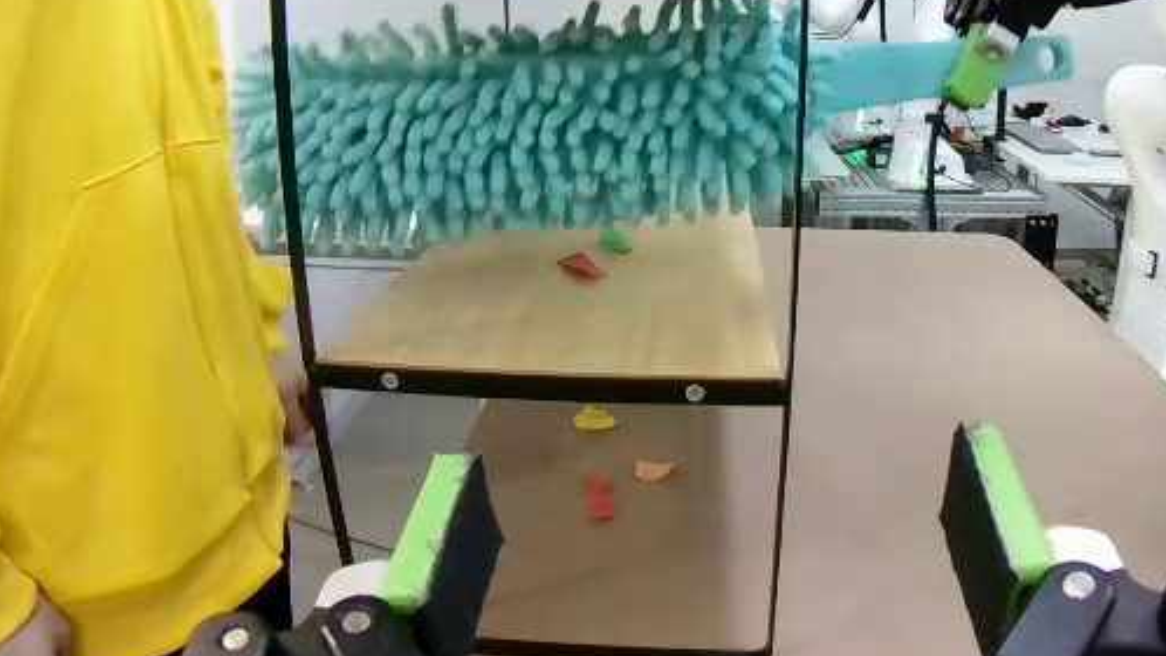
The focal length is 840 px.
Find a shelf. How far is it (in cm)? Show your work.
Position in the image: (558, 310)
Opposite edges: (382, 294), (766, 294)
Apparent size = 766 - 382 = 384 px
Actual size: about 19.5 cm
Depth = focal length * actual size / apparent size = 840 * 19.5 / 384 = 42.7 cm
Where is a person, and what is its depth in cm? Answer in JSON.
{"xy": [66, 216], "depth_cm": 37.7}
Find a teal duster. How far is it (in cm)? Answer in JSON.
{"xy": [523, 123], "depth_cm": 33.0}
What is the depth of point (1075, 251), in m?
3.515
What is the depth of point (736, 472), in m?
0.556
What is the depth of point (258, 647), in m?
0.089
